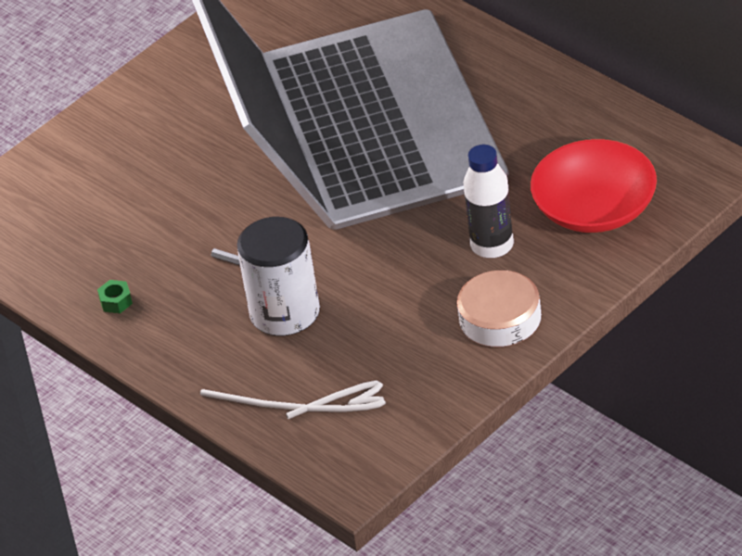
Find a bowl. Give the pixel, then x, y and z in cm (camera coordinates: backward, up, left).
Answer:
[594,184], at (-359.6, 10.1, -24.1)

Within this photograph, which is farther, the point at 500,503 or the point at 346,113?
the point at 500,503

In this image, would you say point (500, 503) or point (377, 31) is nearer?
point (377, 31)

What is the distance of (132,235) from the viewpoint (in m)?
3.620

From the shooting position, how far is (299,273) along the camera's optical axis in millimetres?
3433

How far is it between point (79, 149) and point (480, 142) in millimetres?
454

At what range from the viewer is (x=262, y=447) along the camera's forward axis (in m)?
3.379

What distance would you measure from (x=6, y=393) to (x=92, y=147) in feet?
3.199

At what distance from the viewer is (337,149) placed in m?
3.665

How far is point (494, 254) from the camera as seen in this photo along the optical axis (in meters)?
3.535

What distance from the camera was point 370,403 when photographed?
3.398m

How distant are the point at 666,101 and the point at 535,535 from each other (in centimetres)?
64.8

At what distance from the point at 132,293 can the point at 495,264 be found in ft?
1.277

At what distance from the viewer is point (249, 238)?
3.438 meters

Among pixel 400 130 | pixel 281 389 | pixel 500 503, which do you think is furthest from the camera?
pixel 500 503

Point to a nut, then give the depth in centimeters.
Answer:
[113,291], 355.2 centimeters

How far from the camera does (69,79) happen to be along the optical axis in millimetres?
4804

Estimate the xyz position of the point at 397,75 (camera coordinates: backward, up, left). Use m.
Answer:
(-3.743, 0.228, -0.030)

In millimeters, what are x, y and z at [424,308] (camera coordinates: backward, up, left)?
(-3496, -32, -56)
